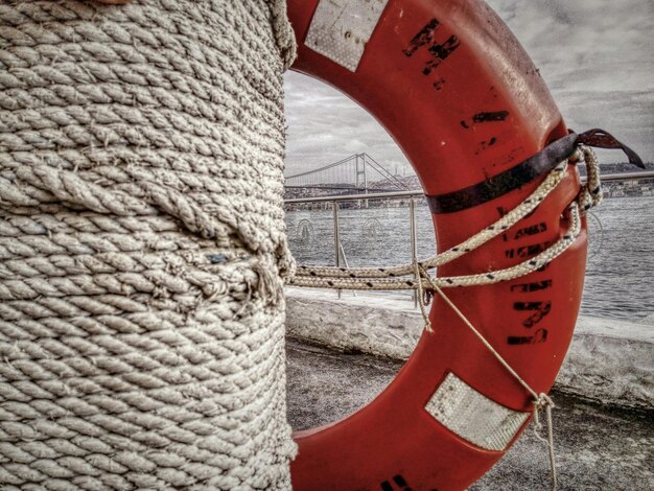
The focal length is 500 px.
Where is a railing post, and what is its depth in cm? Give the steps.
Pixel: (413, 239)
Edges: (412, 197), (415, 307)
Size in the image = √((415 - 412)² + (307 - 197)²) = 110 px
Physical size ≈ 72.0 cm
Distance = focal length × physical size / size in the image = 500 × 72.0 / 110 = 327.3 cm
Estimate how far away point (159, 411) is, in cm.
102.3
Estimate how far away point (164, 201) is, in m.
1.008
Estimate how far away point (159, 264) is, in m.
1.019
